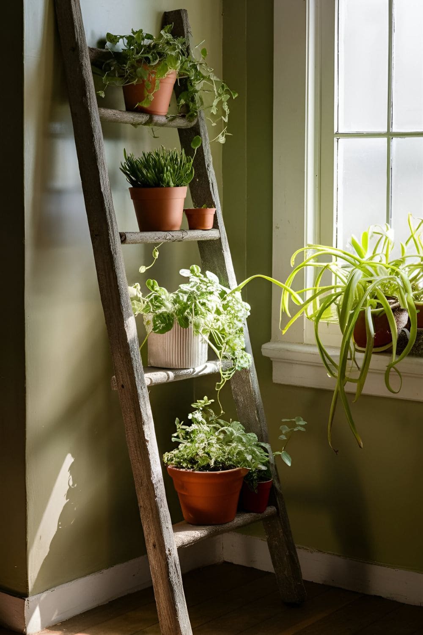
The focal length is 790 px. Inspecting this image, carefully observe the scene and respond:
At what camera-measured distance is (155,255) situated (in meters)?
2.42

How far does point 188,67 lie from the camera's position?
2398 mm

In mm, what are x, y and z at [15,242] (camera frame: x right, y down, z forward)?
(-568, -216, 2275)

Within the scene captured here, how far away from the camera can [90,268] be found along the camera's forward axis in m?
2.45

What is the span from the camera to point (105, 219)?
2164 millimetres

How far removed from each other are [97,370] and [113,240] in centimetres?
52

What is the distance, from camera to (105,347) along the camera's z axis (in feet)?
8.27

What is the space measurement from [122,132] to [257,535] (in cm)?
150

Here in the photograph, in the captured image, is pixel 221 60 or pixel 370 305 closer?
pixel 370 305

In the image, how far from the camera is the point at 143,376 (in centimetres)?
218

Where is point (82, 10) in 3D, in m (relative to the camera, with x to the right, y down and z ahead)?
(-0.39, -0.92, 2.36)

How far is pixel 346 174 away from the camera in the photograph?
267cm

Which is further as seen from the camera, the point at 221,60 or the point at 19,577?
the point at 221,60

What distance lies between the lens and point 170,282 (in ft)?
8.96

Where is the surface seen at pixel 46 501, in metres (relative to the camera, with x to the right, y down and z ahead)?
(-0.50, 0.55, 2.36)

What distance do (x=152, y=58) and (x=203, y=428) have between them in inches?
44.1

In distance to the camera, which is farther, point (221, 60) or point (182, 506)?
point (221, 60)

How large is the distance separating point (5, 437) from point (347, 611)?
1198 mm

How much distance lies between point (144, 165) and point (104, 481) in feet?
3.34

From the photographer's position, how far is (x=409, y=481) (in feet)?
8.23

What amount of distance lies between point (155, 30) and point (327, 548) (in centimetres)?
184
